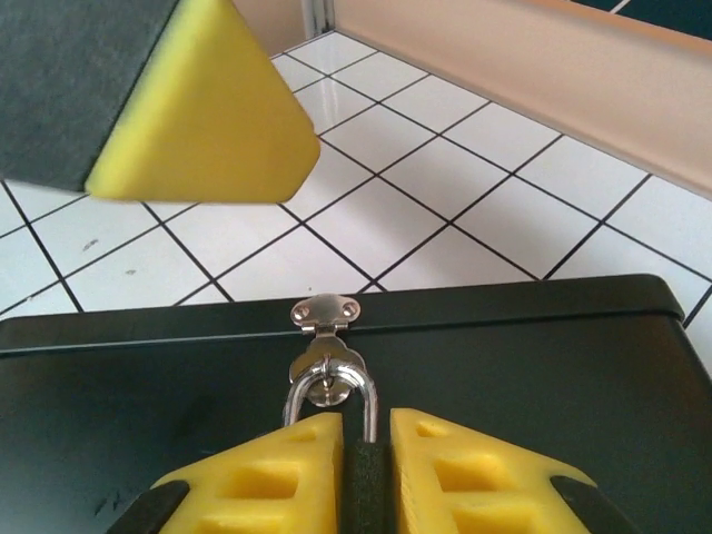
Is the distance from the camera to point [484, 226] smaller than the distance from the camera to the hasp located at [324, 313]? no
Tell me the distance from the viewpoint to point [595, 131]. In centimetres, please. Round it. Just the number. 49
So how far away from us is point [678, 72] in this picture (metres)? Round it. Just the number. 0.42
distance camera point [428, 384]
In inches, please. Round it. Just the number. 5
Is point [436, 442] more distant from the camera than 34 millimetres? yes
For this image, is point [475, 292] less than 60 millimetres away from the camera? no
